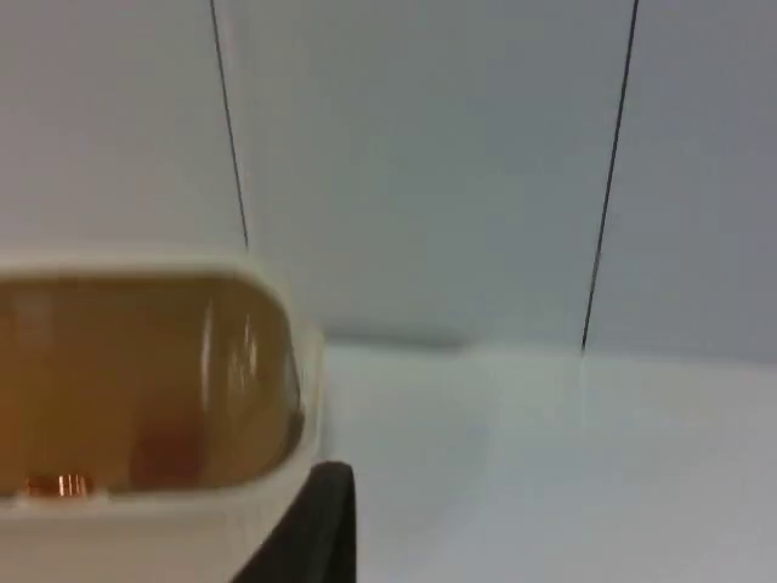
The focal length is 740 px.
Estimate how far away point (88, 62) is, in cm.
78.7
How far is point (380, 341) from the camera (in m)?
0.927
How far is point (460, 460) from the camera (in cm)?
72.4
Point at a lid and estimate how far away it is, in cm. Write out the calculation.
Location: (149, 381)
Endpoints: (151, 271), (151, 491)
Size in pixels = 491 - 271 = 220 px
Actual size ≈ 16.0 cm
Depth = focal length * actual size / size in pixels = 740 * 16.0 / 220 = 53.8 cm
